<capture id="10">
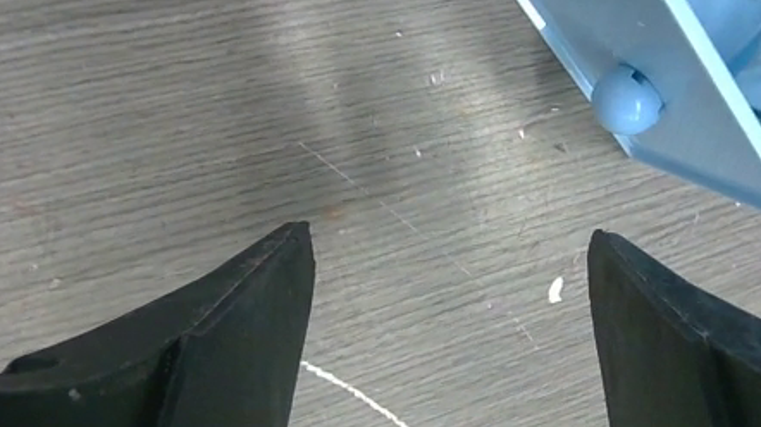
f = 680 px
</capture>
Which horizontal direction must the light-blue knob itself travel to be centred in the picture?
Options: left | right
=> left
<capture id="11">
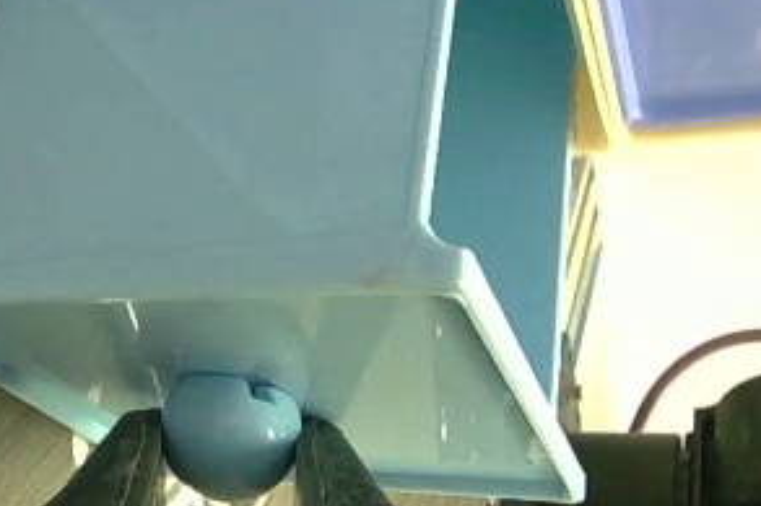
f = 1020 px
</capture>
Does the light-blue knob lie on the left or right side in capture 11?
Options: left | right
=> left
